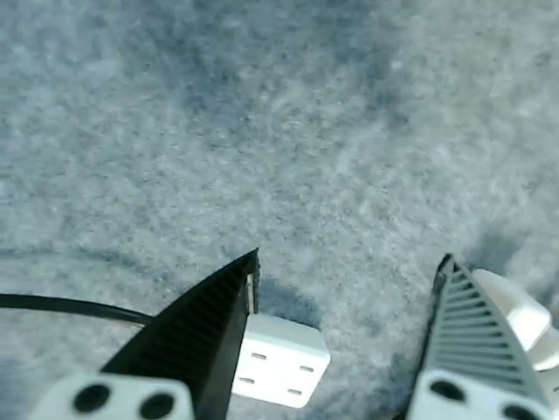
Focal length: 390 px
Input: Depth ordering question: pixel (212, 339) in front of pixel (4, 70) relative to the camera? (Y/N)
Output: Y.
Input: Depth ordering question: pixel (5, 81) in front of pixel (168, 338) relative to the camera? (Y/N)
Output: N.
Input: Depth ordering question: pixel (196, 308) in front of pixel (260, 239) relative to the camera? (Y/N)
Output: Y.
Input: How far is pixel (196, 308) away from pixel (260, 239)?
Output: 75 mm.
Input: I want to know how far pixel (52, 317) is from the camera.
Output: 179 mm.
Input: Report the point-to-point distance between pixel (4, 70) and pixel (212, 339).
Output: 150 mm.
